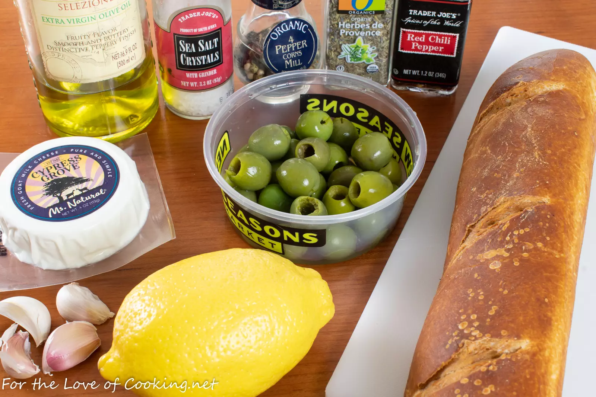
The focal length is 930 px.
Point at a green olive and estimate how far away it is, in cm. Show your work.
Position in the image: (298, 177)
Endpoints: (278, 168), (319, 187)
Size in pixels = √((319 - 278)² + (187 - 168)²) = 45 px
Physical size ≈ 2.3 cm
Depth = focal length × physical size / size in pixels = 930 × 2.3 / 45 = 47.5 cm
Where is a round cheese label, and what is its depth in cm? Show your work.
Position in the image: (65, 183)
Endpoints: (10, 195), (118, 170)
Size in pixels = √((118 - 10)² + (195 - 170)²) = 111 px
Physical size ≈ 5.6 cm
Depth = focal length × physical size / size in pixels = 930 × 5.6 / 111 = 46.9 cm
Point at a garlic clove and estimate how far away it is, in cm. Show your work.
Position in the image: (81, 304)
Endpoints: (57, 294), (113, 316)
Size in pixels = √((113 - 57)² + (316 - 294)²) = 60 px
Physical size ≈ 2.9 cm
Depth = focal length × physical size / size in pixels = 930 × 2.9 / 60 = 45.0 cm
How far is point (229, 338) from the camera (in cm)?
38.7
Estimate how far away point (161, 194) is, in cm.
51.5
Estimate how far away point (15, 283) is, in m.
0.47
